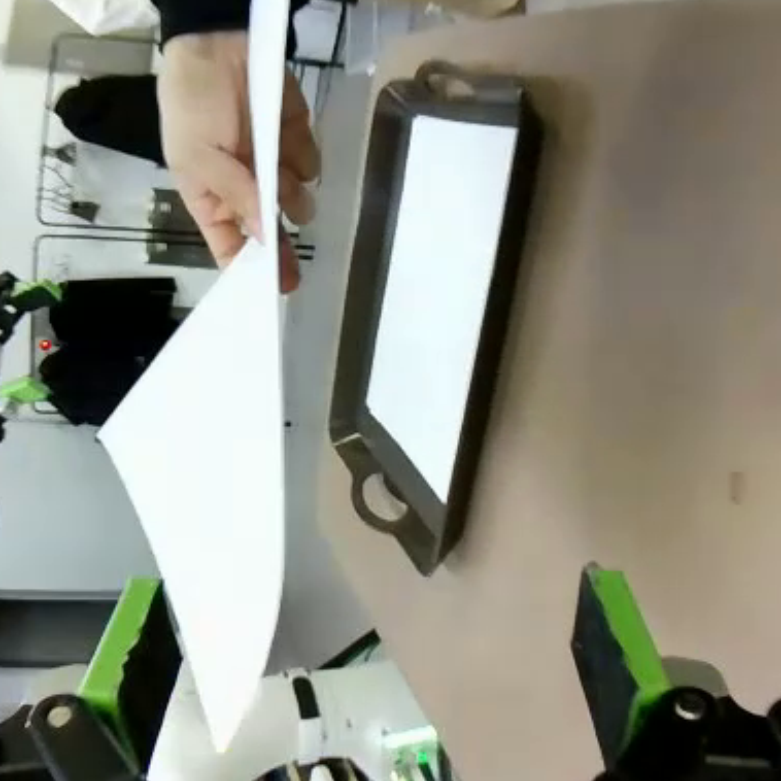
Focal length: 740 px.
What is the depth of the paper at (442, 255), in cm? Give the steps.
Physical span ≈ 29.8 cm
Endpoints: (408, 457), (465, 124)
Apparent span = √((465 - 408)² + (457 - 124)²) = 338 px
Depth = focal length · physical span / apparent span = 740 · 29.8 / 338 = 65.2 cm
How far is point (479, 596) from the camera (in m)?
0.557
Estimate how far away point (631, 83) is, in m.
0.401
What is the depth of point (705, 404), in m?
0.350
